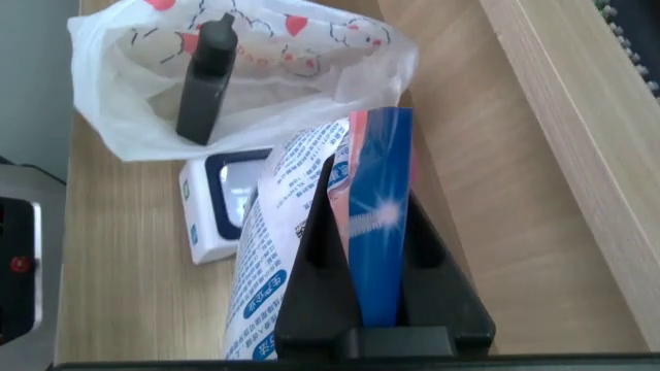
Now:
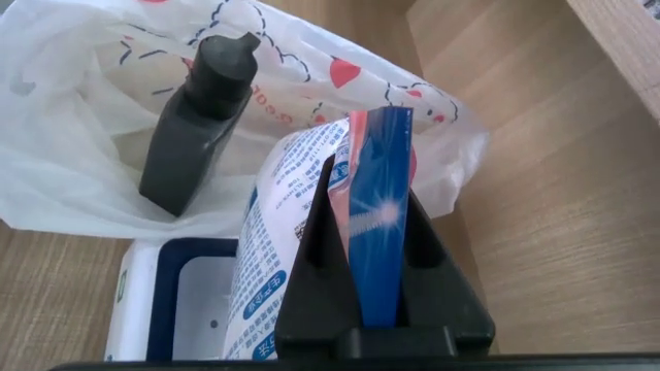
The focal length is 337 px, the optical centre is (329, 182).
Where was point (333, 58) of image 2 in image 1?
[286, 15]
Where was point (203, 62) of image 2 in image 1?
[205, 42]
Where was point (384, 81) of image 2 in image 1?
[327, 24]
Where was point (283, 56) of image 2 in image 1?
[251, 22]
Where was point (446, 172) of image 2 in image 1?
[390, 83]
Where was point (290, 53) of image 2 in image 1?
[256, 19]
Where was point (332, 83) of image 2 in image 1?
[289, 34]
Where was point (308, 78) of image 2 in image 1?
[272, 34]
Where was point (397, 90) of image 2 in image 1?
[338, 28]
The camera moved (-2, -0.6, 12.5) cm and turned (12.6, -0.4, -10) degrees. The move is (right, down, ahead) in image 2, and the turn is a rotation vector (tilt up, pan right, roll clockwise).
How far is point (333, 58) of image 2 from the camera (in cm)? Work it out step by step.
Match in image 1: (286, 15)
Lens distortion: small
Corrected for the turn = (286, 15) rotated by (-12.6, 0.4, 10) degrees = (313, 95)
Disparity in y = 95 - 58 = 37 px
Pixels from centre = 95 - 182 = -87 px
Depth = (focal length × move down - pixels from centre × move ahead) / disparity = (337 × (-0.6) - (-87) × 12.5) / 37 = (-202.2 - (-1087.5)) / 37 = 885.3 / 37 = 23.9 cm
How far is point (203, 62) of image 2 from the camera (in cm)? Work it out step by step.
Match in image 1: (205, 42)
Lens distortion: small
Corrected for the turn = (205, 42) rotated by (-12.6, 0.4, 10) degrees = (234, 105)
Disparity in y = 105 - 62 = 43 px
Pixels from centre = 105 - 182 = -77 px
Depth = (focal length × move down - pixels from centre × move ahead) / disparity = (337 × (-0.6) - (-77) × 12.5) / 43 = (-202.2 - (-962.5)) / 43 = 760.3 / 43 = 17.7 cm
